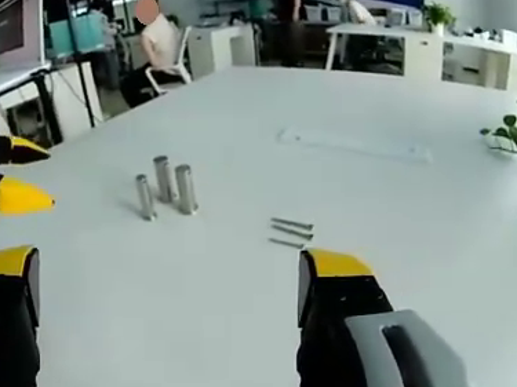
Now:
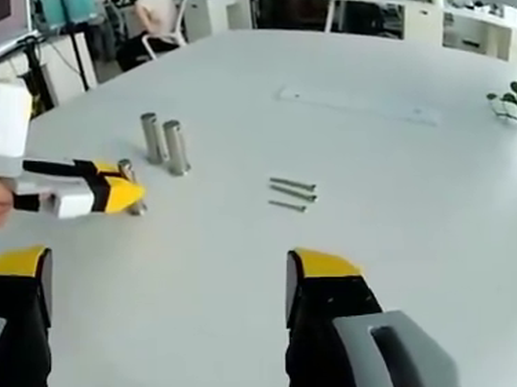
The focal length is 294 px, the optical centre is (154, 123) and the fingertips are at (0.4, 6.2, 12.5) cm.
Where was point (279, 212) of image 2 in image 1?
[279, 250]
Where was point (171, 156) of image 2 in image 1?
[181, 196]
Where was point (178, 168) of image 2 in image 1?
[187, 208]
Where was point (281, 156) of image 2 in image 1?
[282, 197]
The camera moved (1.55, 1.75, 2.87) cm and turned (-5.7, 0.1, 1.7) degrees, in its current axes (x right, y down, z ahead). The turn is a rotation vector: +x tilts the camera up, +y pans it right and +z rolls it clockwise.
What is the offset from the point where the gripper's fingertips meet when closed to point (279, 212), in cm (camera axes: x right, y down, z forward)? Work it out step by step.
Same point in image 1: (279, 250)
Lens distortion: too large to triangulate
Estimated depth ≈ 25.3 cm
Right of the camera ≈ 11.9 cm
Down from the camera ≈ 8.6 cm
Offset = (right, down, depth) − fingertips = (11.9, 8.6, 25.3) − (0.4, 6.2, 12.5) = (11.5, 2.4, 12.8) cm
Would the fingertips close on that exact spot? no
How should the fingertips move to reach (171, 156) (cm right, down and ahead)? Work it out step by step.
Same point in image 1: (181, 196)
Lens distortion: small
With the camera's turn undone = (181, 196) rotated by (5.7, -0.1, -1.7) degrees = (182, 165)
Parallax in x = 182 − 171 = 11 px
Pixels from centre = 182 − 154 = 28 px
Depth = (focal length × move right − pixels from centre × move ahead) / parallax = (294 × 1.55 − 28 × 2.87) / 11 = (455.7 − 80.36) / 11 = 375.34 / 11 = 34.1 cm
Right of the camera = (x − centre x) × depth / focal length = (171 − 154) × 34.1 / 294 = 2.0 cm
Down from the camera = (y − centre y) × depth / focal length = (156 − 123) × 34.1 / 294 = 3.8 cm
Offset = (right, down, depth) − fingertips = (2.0, 3.8, 34.1) − (0.4, 6.2, 12.5) = (1.6, -2.4, 21.6) cm
Would the fingertips close on that exact spot? no
